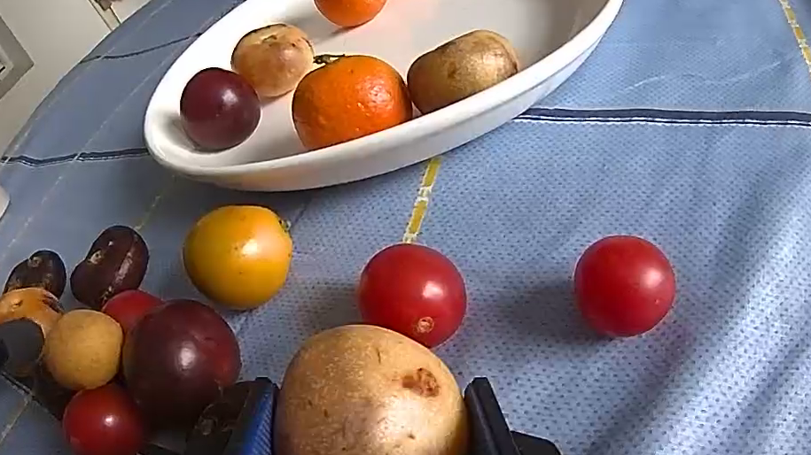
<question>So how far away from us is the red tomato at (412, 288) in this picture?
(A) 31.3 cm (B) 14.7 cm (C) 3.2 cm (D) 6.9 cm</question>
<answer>B</answer>
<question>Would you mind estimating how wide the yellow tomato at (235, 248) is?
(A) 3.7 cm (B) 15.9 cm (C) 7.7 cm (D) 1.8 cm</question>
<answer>A</answer>
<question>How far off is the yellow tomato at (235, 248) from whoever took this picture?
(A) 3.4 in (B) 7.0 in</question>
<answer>B</answer>
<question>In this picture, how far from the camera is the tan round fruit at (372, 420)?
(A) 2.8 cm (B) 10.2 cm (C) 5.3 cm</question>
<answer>B</answer>
